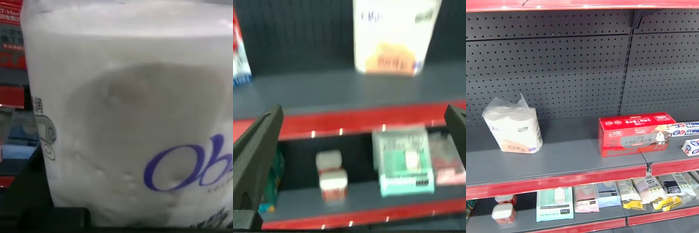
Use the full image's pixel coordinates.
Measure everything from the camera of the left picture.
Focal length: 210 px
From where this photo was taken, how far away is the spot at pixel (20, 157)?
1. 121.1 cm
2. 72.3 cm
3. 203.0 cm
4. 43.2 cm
2
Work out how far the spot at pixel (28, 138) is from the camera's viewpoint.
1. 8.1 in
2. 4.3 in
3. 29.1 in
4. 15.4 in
3
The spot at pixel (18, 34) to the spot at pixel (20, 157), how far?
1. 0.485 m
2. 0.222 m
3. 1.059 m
1
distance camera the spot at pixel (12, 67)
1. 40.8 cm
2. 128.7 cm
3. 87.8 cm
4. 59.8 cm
1
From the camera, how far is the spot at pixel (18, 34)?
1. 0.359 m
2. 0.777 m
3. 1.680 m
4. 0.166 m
1
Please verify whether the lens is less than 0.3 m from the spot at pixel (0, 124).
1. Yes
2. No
2
